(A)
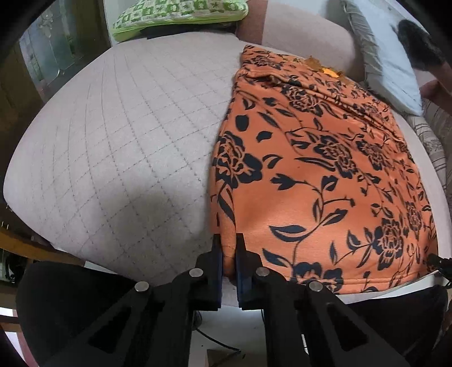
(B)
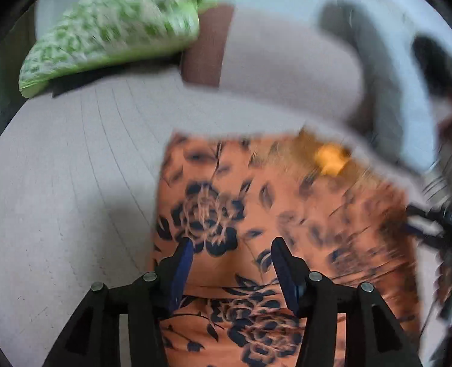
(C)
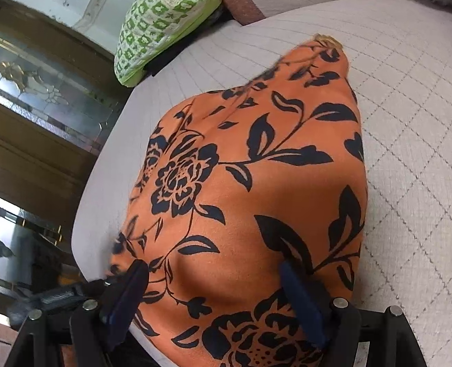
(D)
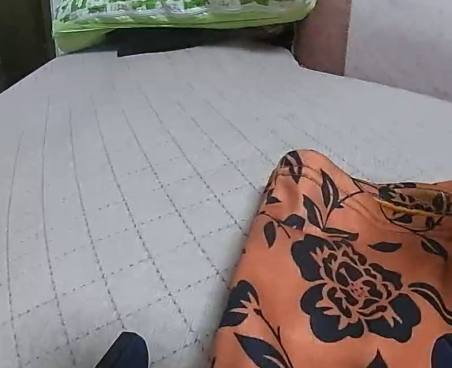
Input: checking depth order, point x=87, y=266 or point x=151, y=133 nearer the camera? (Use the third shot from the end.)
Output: Point x=87, y=266
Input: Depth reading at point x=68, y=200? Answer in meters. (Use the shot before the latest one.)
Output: 0.840 m
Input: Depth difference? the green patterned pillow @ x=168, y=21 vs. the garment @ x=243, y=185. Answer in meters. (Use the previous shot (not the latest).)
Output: 0.293 m
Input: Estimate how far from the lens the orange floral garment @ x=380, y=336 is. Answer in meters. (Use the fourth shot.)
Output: 0.149 m
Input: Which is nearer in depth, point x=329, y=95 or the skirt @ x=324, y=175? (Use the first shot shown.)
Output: The skirt @ x=324, y=175
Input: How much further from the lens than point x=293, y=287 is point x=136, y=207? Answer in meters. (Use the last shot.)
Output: 0.127 m
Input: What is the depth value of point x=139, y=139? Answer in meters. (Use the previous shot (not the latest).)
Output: 0.475 m
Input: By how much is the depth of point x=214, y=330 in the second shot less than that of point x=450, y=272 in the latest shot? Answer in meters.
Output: 0.068 m
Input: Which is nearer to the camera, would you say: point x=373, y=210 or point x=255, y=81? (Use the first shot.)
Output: Point x=373, y=210
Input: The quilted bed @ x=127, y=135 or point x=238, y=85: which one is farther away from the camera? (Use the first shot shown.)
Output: Point x=238, y=85
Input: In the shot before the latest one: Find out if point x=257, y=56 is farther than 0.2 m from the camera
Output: Yep
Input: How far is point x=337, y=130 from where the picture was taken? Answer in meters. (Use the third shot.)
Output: 0.122 m
